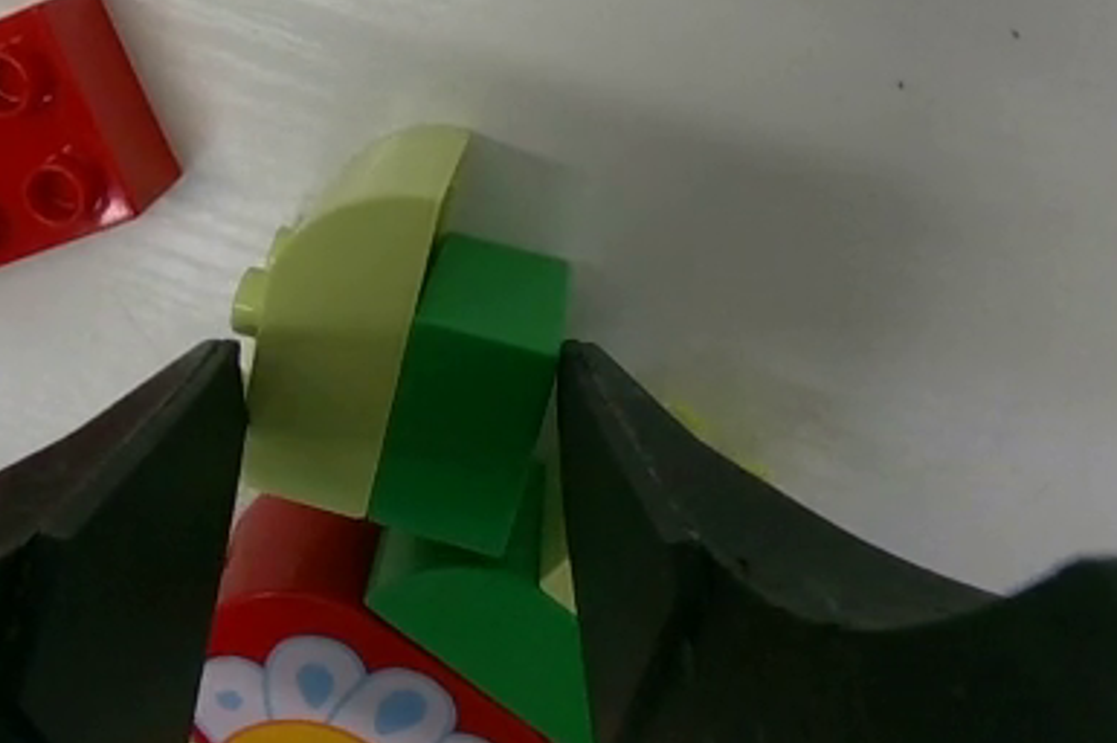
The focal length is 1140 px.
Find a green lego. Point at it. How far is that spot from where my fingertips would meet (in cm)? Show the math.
Where the fingertips would meet: pixel (395, 370), depth ≈ 14.9 cm
Green lego: pixel (477, 384), depth ≈ 14.4 cm
Ahead = object depth − fingertip depth = 14.4 − 14.9 = -0.5 cm
Right of the fingertips ≈ 1.1 cm
Down from the fingertips ≈ 0.1 cm
Straight-line distance = √(ahead² + right² + down²) = √((-0.5)² + 1.1² + 0.1²) = 1.2 cm
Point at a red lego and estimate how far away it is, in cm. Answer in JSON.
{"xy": [4, 143], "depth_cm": 15.3}
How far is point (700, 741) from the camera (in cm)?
6.5
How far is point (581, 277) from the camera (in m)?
0.170
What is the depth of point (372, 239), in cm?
14.2
